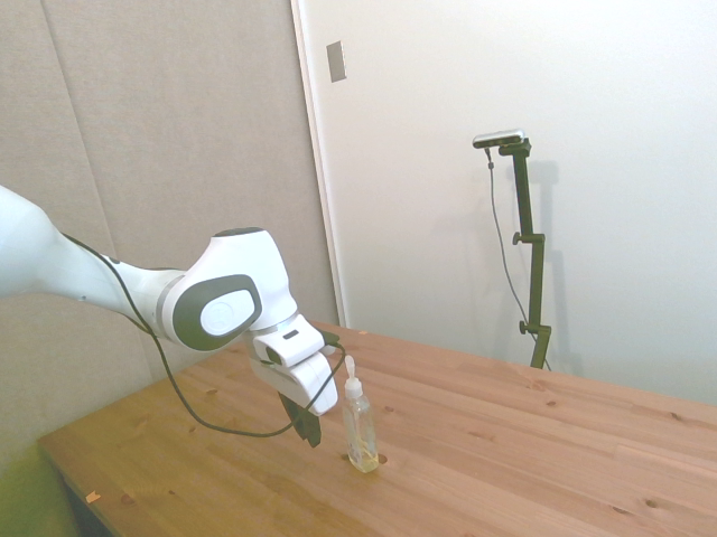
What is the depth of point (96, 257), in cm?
53.6
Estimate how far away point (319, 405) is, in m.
0.578
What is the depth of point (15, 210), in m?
0.388
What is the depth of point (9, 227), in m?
0.381
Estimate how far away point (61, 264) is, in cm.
48.5
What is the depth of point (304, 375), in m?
0.568
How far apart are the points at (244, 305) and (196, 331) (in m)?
0.063
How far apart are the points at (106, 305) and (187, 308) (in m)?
0.130
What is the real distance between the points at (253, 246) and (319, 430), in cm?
30.2
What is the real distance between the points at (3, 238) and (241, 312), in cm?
23.9
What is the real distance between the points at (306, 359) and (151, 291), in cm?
21.4
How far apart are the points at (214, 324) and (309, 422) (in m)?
0.231
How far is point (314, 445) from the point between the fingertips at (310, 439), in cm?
2.7
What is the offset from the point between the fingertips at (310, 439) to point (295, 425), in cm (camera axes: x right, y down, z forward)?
-2.5, -2.1, 0.1
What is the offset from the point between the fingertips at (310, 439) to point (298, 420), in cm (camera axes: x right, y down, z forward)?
-2.0, -2.9, 0.2
